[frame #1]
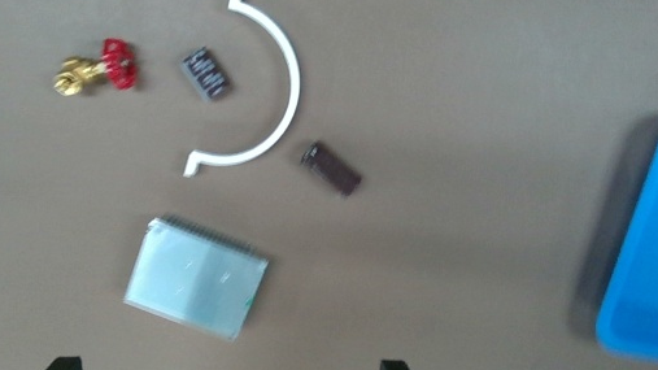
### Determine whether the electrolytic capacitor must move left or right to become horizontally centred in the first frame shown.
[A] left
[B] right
B

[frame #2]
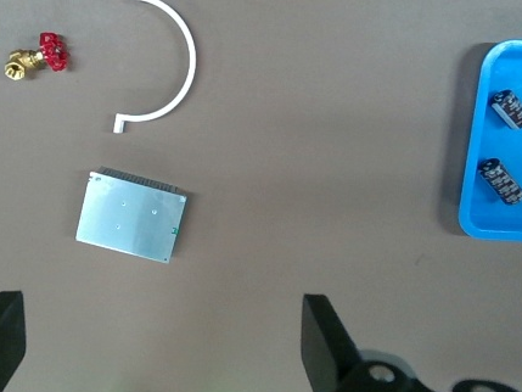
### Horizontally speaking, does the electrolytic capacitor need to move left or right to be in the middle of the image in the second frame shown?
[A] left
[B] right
A

